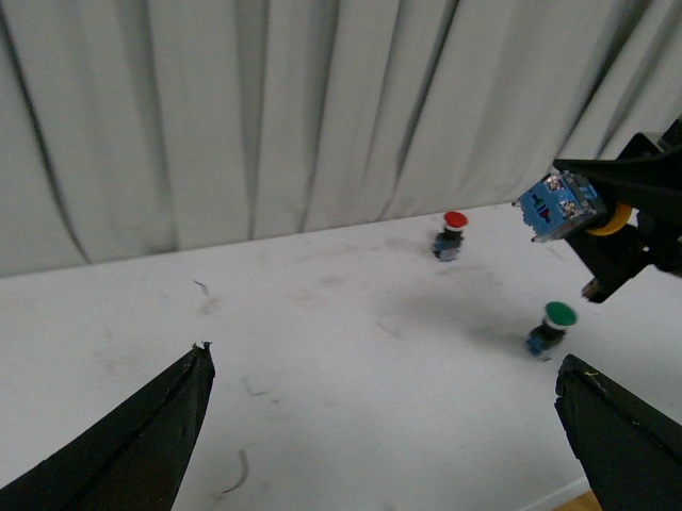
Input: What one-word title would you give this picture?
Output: Robotics
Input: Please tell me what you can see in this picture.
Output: A black robot arm with a blue, block-like end reaches over a marked white table holding two small round-topped objects, with pale curtains behind.
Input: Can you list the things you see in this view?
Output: I see a white table, a red-topped object, a green-topped object, a blue block-like object on a black robot arm, pale curtains and black gripper fingers.
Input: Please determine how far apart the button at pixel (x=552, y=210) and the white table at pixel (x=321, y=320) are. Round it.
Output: 15 inches.
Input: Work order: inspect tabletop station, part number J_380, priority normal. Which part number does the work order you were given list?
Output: The work order lists part number J_380.
